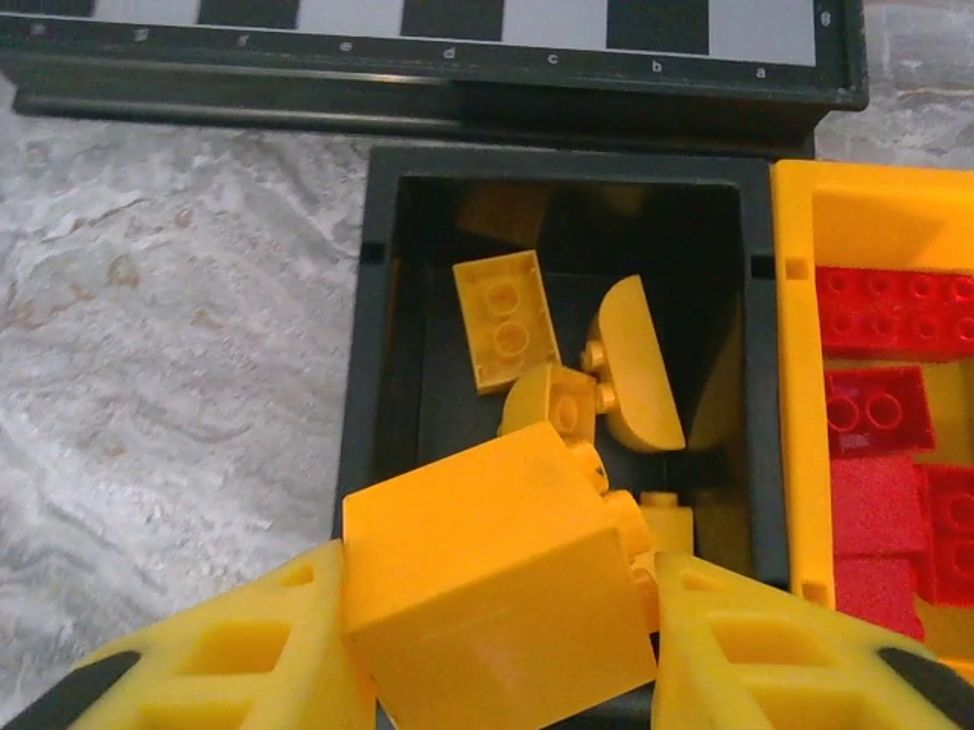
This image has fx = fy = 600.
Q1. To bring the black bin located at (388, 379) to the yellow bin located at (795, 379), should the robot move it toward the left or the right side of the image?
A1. Right.

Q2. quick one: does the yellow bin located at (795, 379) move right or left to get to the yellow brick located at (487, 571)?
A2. Left.

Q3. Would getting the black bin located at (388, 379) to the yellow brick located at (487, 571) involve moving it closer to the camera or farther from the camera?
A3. Closer.

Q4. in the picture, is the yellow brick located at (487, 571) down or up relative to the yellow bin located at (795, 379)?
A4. Down.

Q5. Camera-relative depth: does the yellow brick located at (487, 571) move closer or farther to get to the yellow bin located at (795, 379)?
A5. Farther.

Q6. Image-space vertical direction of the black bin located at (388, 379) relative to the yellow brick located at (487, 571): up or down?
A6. Up.

